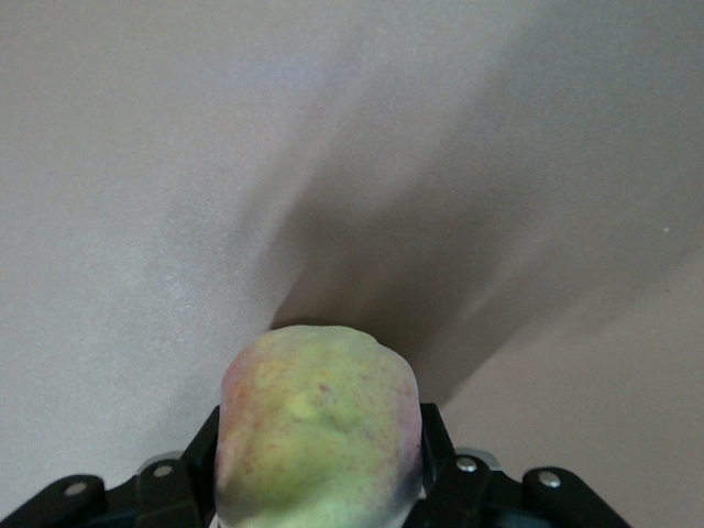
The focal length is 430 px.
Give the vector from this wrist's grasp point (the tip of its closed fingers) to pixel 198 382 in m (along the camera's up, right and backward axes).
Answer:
(0.012, -0.054, -0.011)

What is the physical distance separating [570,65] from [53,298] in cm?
20.1

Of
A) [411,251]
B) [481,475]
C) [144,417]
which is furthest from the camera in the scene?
[144,417]

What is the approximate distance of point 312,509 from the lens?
0.105 m

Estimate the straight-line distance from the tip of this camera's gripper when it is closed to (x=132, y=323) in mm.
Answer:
85

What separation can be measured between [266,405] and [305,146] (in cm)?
8.1

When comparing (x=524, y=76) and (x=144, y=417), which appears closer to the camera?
(x=524, y=76)

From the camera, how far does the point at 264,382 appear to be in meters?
0.122

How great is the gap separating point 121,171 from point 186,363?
3.07 inches

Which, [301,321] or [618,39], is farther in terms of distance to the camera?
[301,321]

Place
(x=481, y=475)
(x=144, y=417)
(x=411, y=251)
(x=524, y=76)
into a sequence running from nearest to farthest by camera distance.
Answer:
(x=481, y=475)
(x=524, y=76)
(x=411, y=251)
(x=144, y=417)

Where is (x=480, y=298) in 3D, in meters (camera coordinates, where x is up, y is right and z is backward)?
(-0.012, 0.046, -0.156)

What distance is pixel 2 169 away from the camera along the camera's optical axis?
14.8 centimetres

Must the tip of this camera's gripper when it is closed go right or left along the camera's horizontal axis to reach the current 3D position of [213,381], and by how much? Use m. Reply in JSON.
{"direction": "left", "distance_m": 0.047}

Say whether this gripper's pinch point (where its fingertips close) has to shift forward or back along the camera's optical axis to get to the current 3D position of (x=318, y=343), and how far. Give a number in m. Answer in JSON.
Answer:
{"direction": "back", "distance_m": 0.032}

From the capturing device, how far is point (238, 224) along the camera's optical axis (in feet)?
0.495

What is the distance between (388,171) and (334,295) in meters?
0.049

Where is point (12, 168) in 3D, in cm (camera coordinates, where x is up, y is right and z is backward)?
(3.4, -12.0, -14.8)

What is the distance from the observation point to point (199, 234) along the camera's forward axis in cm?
15.3

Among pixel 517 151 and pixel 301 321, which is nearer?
pixel 517 151

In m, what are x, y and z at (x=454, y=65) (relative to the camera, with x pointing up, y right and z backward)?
(0.061, 0.030, -0.129)

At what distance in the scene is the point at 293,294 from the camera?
15.9 cm

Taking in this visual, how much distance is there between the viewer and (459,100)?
0.132m

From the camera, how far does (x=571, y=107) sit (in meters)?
0.131

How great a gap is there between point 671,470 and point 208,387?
0.199m

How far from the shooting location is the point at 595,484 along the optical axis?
7.26 inches

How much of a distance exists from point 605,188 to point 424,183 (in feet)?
0.196
